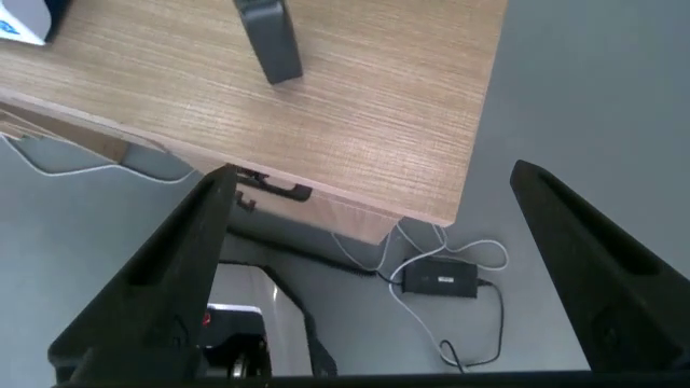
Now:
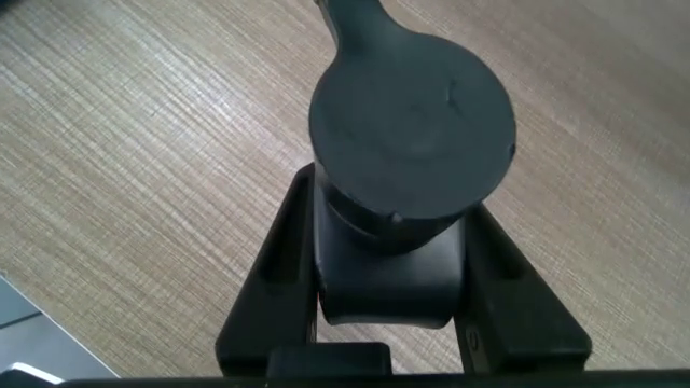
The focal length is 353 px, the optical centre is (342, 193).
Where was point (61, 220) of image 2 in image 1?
[133, 92]
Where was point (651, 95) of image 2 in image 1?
out of view
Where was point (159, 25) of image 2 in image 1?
out of view
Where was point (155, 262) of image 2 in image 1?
[181, 93]
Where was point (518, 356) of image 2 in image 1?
on the gripper
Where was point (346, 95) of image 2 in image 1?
out of view
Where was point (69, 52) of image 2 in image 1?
[99, 23]
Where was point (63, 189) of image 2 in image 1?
[127, 80]
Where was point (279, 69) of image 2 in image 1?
out of view
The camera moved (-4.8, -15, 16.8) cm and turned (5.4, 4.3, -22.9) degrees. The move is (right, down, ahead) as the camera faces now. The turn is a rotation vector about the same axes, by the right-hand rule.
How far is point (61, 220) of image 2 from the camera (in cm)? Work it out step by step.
In image 1: (133, 92)
Lens distortion: small
Without the rotation = (133, 92) rotated by (-5.4, -4.3, 22.9) degrees = (155, 44)
Disparity in y = 44 - 220 = -176 px
Pixels from centre = 44 - 193 = -149 px
Depth = (focal length * move down - pixels from centre * move ahead) / disparity = (353 * (-15) - (-149) * 16.8) / (-176) = (-5295 - (-2503.2)) / (-176) = -2791.8 / (-176) = 15.9 cm
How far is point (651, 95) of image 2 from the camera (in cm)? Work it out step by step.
In image 1: out of view, so can't triangulate
Depth ~ 24.8 cm
